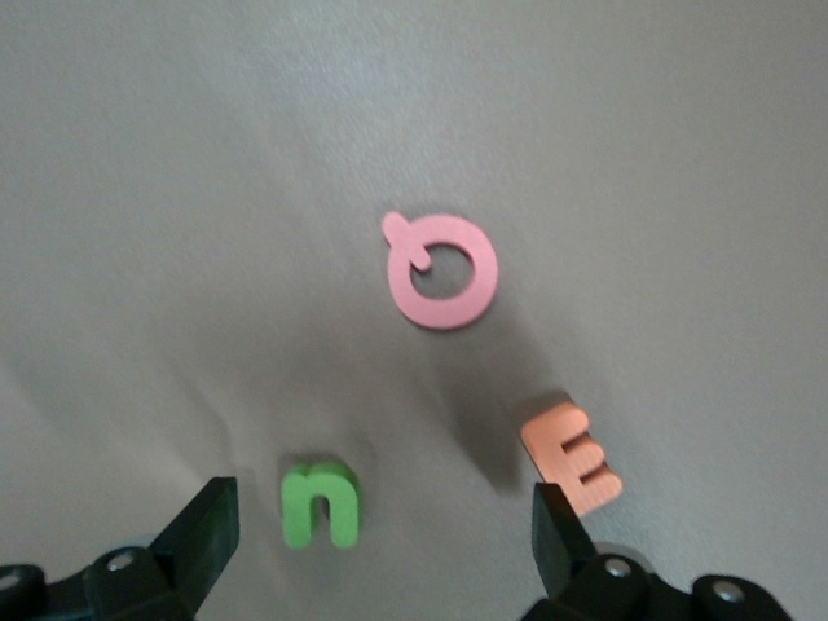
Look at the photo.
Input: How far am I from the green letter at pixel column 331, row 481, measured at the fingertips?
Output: 23 millimeters
